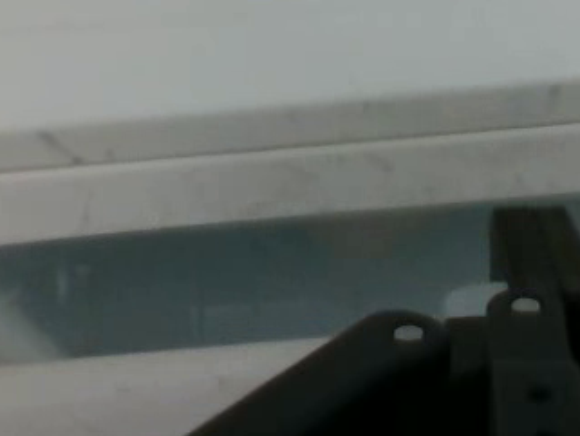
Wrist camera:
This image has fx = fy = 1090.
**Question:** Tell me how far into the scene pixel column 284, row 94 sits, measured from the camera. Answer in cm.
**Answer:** About 19.1 cm.

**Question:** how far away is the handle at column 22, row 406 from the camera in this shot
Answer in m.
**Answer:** About 0.197 m.

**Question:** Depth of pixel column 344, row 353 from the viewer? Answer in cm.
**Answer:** About 13.8 cm.

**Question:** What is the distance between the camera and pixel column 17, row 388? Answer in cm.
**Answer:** About 19.8 cm.

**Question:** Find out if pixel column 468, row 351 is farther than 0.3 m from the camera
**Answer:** Nope.

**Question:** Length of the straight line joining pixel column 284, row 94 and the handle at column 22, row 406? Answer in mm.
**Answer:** About 70 mm.

